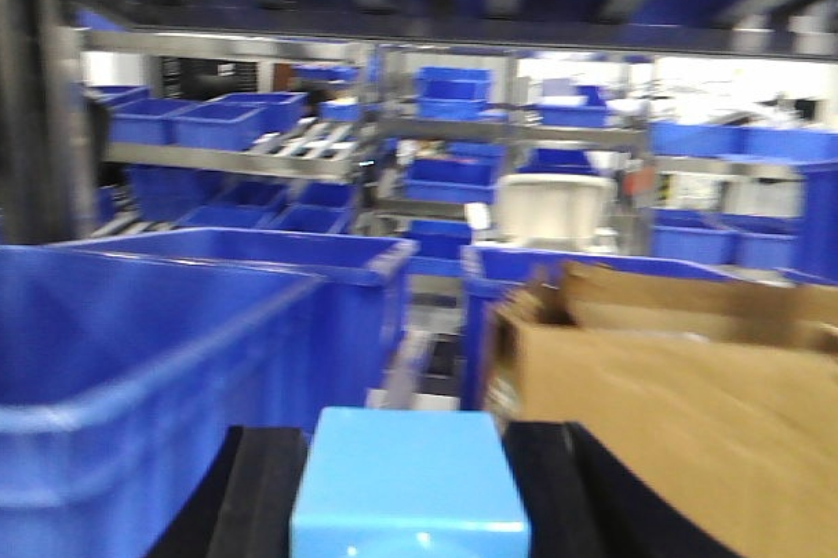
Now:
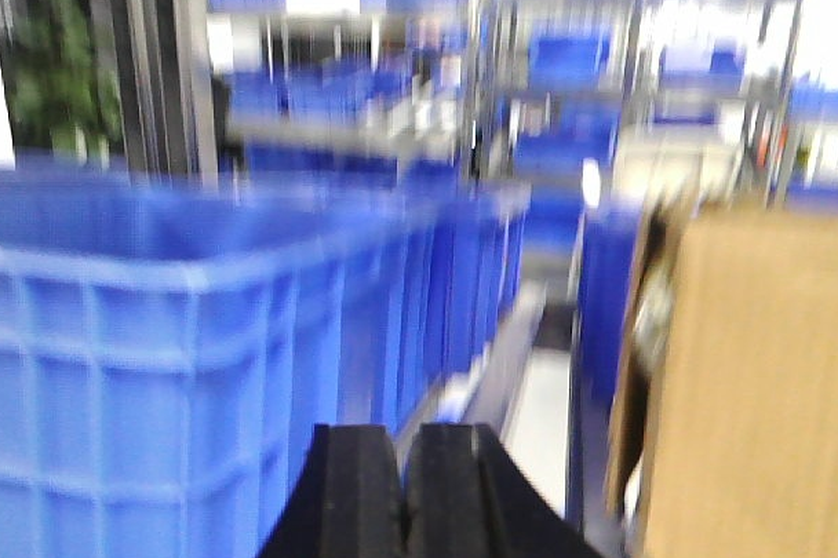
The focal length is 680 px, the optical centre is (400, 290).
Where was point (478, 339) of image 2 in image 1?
[363, 391]
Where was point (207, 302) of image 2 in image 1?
[75, 438]
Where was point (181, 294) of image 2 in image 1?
[48, 433]
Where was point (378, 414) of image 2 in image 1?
hidden
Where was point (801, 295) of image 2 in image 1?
[620, 392]
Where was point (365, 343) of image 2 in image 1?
[246, 422]
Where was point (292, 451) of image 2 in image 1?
hidden
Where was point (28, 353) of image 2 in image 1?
out of view
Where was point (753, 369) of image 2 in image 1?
hidden
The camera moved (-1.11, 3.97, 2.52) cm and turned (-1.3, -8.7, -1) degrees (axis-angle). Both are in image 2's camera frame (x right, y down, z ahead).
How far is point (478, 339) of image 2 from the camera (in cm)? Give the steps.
In image 1: (363, 391)
Lens distortion: small
Corrected for the turn = (363, 391) rotated by (1.3, 8.7, 1) degrees = (465, 376)
Parallax in y = 376 - 339 = 37 px
Pixels from centre = 376 - 290 = 86 px
Depth = (focal length * move down - pixels from centre * move ahead) / parallax = (680 * 3.97 - 86 * 2.52) / 37 = (2699.6 - 216.72) / 37 = 2482.88 / 37 = 67.1 cm
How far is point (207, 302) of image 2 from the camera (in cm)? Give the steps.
In image 1: (75, 438)
Lens distortion: small
Corrected for the turn = (75, 438) rotated by (1.3, 8.7, 1) degrees = (193, 409)
Parallax in y = 409 - 302 = 107 px
Pixels from centre = 409 - 290 = 119 px
Depth = (focal length * move down - pixels from centre * move ahead) / parallax = (680 * 3.97 - 119 * 2.52) / 107 = (2699.6 - 299.88) / 107 = 2399.72 / 107 = 22.4 cm
